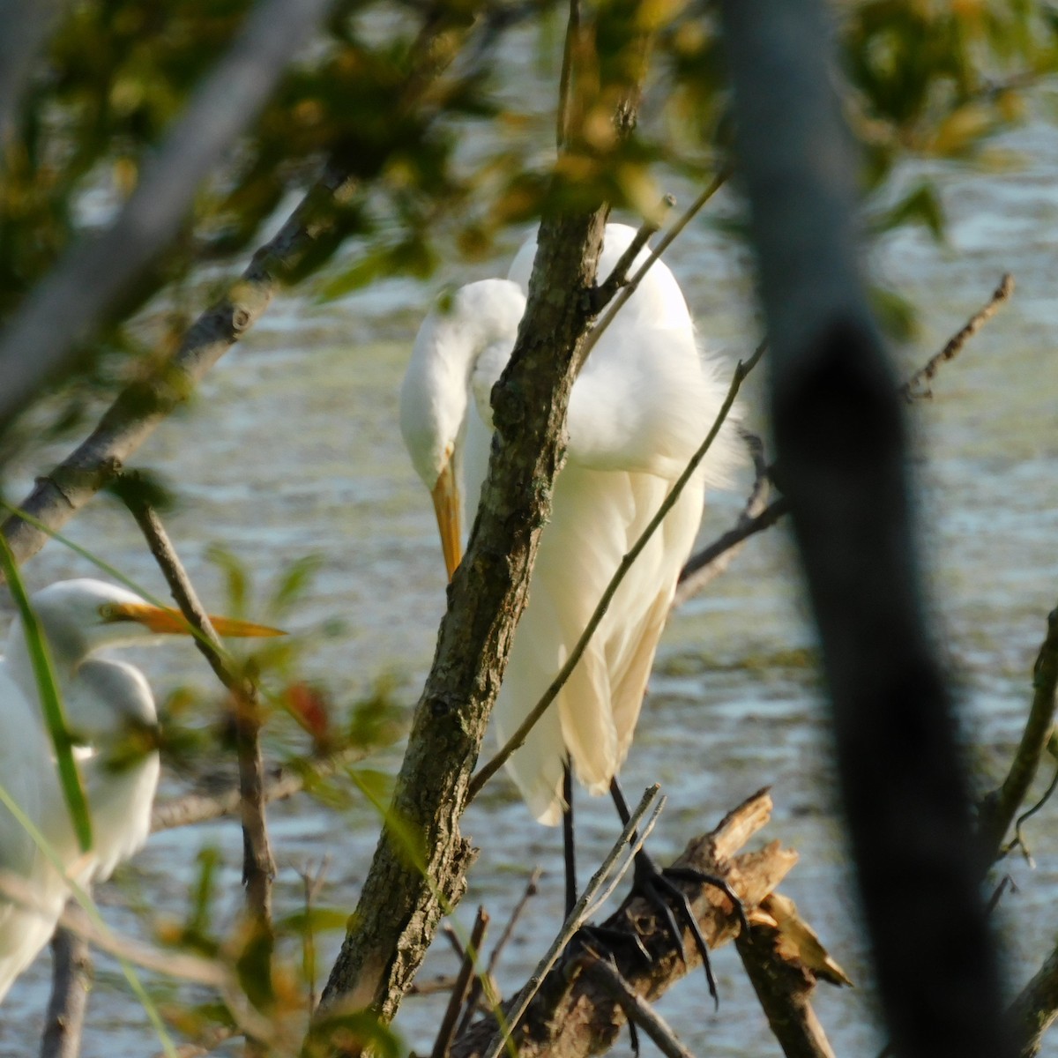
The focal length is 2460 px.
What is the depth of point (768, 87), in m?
0.771
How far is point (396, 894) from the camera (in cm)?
128.5
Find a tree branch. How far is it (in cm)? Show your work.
Location: (956, 343)
Edges: (905, 398), (1012, 276)
Span in pixels = sqrt((1012 - 905)^2 + (398 - 276)^2) = 162 px
Actual span ≈ 10.7 cm
Distance from the camera = focal length * actual span / span in pixels = 2460 * 10.7 / 162 = 162.5 cm
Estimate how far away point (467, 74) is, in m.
0.885
